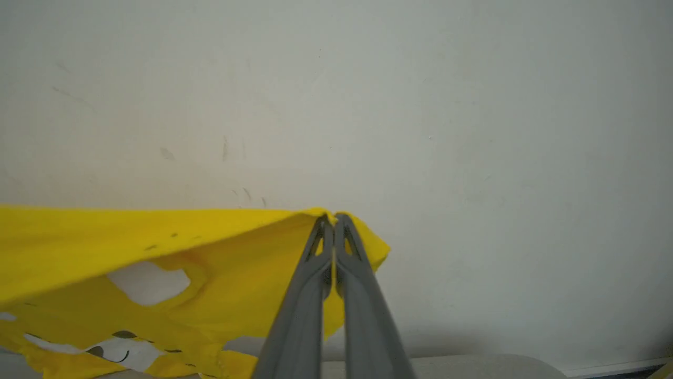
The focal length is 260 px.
the point at <267, 26> depth from viewpoint: 22.9 centimetres
point-to-point distance the point at <612, 79>–the point at <492, 77>: 15.7 centimetres
the point at <373, 80> depth value: 25.8 centimetres
depth of the point at <612, 79>: 28.0 centimetres
proximity winner the point at <502, 25> vs the point at <522, 322>: the point at <502, 25>
